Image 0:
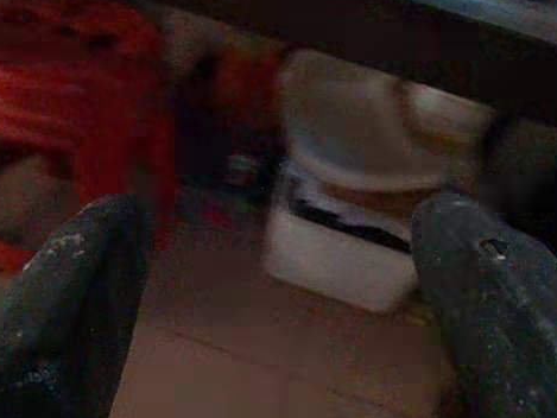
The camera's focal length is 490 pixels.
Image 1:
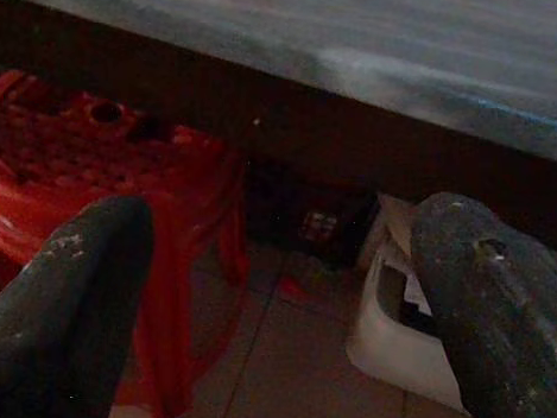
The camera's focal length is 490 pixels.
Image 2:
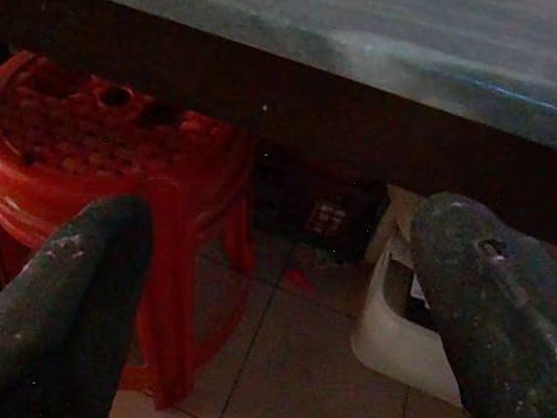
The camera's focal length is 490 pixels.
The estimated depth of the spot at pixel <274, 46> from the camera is 197 millimeters.
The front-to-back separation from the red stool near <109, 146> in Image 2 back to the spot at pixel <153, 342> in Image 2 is 148 millimeters.
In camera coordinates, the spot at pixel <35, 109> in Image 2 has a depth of 474 millimeters.
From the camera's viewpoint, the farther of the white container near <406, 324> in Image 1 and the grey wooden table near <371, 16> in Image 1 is the white container.
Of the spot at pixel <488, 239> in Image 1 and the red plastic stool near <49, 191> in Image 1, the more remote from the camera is the red plastic stool near <49, 191> in Image 1.
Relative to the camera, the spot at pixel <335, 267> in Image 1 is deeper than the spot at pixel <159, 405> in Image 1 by 255 millimeters.
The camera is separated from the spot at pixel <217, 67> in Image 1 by 212 millimeters.
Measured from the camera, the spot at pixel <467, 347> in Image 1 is 78 millimeters away.
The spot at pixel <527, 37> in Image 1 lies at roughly 227 millimeters from the camera.
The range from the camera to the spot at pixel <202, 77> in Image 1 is 220 millimeters.
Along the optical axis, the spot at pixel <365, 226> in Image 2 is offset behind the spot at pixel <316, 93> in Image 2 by 685 millimeters.
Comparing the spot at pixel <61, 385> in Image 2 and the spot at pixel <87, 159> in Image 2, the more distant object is the spot at pixel <87, 159> in Image 2.
